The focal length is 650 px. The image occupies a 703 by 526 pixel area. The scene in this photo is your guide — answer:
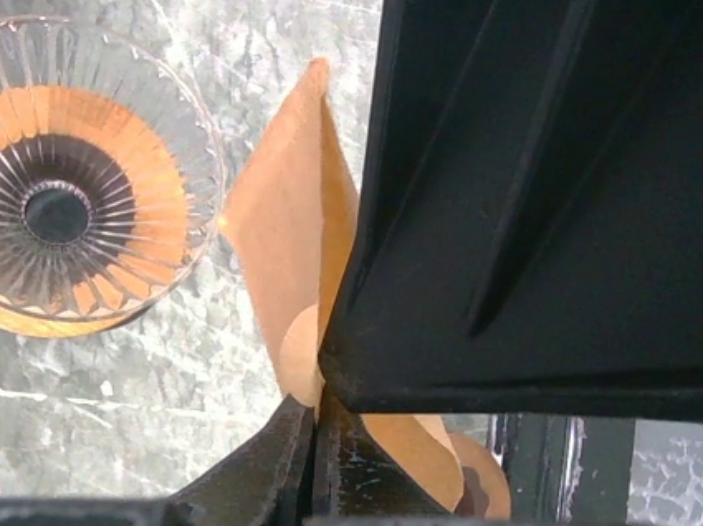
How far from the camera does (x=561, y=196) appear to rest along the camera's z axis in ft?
0.234

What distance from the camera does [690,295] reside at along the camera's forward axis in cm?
6.3

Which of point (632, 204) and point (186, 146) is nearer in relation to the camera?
point (632, 204)

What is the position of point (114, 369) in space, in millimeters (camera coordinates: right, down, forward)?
(-143, 65, 387)

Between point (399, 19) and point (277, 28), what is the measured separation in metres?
0.393

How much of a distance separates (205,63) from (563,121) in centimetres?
39.6

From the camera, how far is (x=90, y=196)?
0.854 feet

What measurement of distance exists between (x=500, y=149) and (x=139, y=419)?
358 millimetres

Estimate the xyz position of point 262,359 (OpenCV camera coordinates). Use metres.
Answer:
(-0.057, 0.062, 0.412)

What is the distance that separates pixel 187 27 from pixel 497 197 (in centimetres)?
39.4

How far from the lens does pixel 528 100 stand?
75 millimetres

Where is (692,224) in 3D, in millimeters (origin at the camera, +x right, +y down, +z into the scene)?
(33, -4, 62)

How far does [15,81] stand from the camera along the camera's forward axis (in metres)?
0.223

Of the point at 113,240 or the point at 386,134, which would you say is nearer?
the point at 386,134

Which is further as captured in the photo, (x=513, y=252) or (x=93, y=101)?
(x=93, y=101)

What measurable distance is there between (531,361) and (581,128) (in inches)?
1.09

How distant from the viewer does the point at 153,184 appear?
264 mm

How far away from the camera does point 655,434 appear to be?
48.1 centimetres

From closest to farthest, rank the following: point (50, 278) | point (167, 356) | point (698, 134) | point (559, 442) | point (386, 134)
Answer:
1. point (698, 134)
2. point (386, 134)
3. point (50, 278)
4. point (167, 356)
5. point (559, 442)

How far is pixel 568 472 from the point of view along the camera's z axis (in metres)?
0.456

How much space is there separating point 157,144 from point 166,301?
155mm

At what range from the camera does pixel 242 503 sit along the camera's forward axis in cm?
7.4

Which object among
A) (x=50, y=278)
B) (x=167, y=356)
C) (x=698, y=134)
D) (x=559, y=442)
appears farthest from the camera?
(x=559, y=442)
